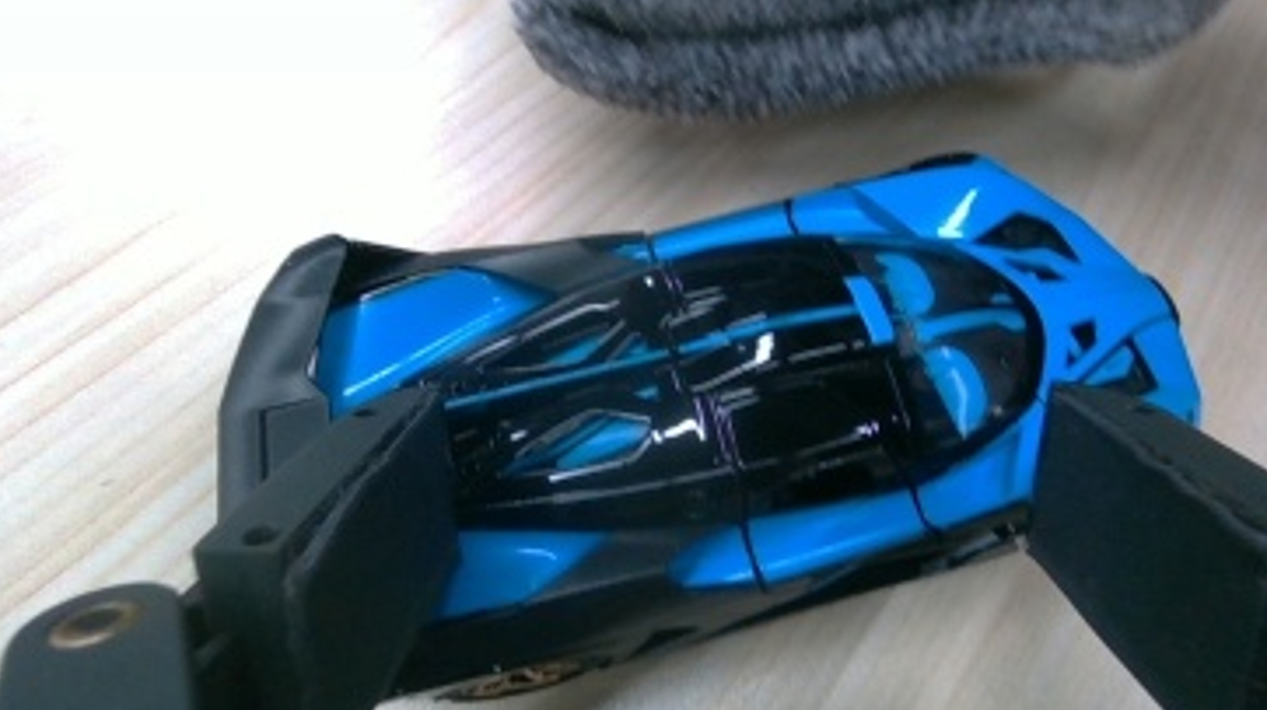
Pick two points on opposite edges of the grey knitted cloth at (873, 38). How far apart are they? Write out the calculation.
Real size ~ 12.1 cm
Endpoints: (523, 38), (1184, 38)
Apparent size = 1184 - 523 = 661 px
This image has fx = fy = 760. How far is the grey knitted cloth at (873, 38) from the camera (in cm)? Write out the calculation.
Distance = focal length * real size / apparent size = 760 * 12.1 / 661 = 13.9 cm
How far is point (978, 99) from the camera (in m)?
0.180
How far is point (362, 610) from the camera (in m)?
0.068
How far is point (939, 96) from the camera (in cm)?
18.0
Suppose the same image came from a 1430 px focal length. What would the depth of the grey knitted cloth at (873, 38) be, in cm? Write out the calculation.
Distance = focal length * real size / apparent size = 1430 * 12.1 / 661 = 26.2 cm
